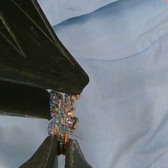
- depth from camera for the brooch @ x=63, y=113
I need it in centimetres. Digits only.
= 14.8
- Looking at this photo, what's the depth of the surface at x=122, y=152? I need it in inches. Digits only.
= 10.9
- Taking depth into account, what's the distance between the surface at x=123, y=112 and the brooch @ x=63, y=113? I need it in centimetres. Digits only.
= 16.7
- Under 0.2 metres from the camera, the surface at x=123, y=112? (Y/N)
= N
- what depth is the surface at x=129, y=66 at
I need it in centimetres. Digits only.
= 31.7
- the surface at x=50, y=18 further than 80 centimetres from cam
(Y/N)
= N
